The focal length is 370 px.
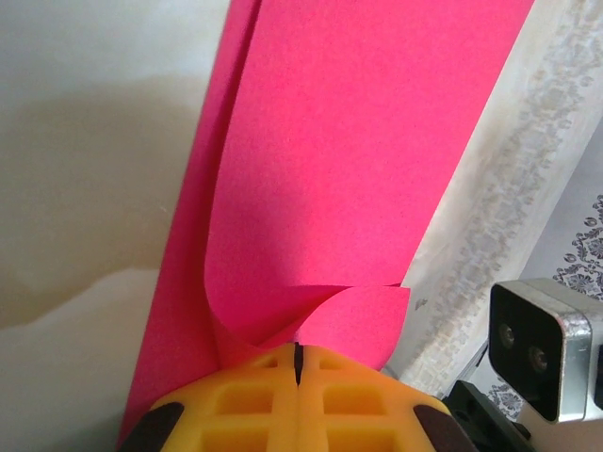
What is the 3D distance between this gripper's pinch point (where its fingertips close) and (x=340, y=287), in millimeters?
22

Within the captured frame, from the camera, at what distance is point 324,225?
0.08m

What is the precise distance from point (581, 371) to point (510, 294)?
34 mm

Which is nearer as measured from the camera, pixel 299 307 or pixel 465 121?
pixel 299 307

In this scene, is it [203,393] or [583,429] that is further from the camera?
[583,429]

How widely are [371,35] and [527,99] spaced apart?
135 millimetres

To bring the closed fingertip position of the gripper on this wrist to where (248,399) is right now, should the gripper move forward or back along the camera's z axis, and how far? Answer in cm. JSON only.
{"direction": "back", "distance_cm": 2.1}

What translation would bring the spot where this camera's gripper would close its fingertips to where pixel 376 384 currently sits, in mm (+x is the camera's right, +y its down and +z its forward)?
(15, -4, -23)

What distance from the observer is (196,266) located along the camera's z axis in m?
0.06

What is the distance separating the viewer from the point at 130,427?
2.54 inches

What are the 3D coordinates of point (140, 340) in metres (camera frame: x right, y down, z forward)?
(-0.024, 0.017, 0.058)

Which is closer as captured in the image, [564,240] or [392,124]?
[392,124]

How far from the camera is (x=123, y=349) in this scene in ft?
0.18

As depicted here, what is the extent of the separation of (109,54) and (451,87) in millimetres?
85

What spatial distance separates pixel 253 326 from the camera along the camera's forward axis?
7.7cm

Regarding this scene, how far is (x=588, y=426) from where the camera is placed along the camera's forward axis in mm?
129

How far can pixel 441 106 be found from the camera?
9.6 cm

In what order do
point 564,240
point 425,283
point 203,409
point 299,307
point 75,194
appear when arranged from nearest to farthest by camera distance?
point 75,194 < point 203,409 < point 299,307 < point 425,283 < point 564,240

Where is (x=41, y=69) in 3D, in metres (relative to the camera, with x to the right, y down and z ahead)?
(-0.024, -0.015, 0.035)

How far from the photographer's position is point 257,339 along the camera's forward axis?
0.264 ft

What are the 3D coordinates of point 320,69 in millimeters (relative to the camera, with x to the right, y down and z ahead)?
(4, -26, 60)

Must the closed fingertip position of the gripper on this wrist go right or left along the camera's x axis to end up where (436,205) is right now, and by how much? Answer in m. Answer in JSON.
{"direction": "right", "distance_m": 0.046}

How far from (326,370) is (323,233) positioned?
0.03m

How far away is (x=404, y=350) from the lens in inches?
7.54

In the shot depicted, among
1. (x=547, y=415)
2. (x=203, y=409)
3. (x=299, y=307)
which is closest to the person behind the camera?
(x=203, y=409)

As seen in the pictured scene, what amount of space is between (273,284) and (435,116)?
0.200ft

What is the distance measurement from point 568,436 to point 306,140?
0.511 feet
